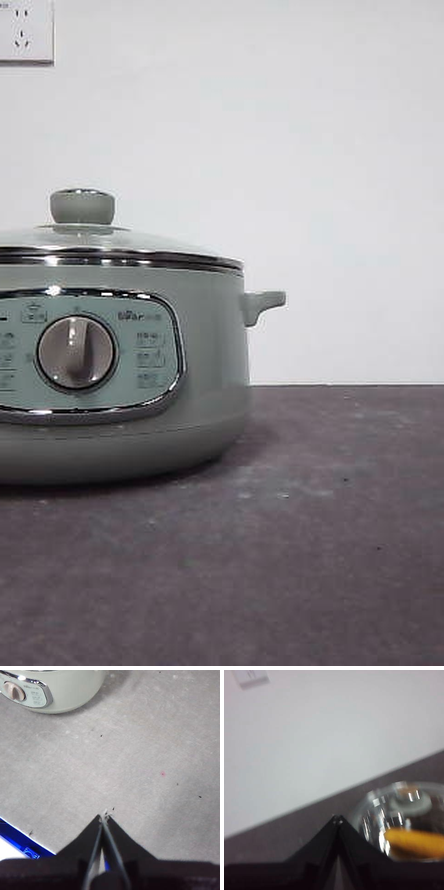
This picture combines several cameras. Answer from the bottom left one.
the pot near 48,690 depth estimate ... 15 inches
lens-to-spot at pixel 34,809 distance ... 16 inches
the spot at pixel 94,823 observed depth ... 4 inches
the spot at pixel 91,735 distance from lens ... 18 inches
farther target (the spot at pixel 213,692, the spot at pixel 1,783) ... the spot at pixel 213,692
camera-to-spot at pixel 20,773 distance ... 16 inches
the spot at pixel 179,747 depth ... 18 inches
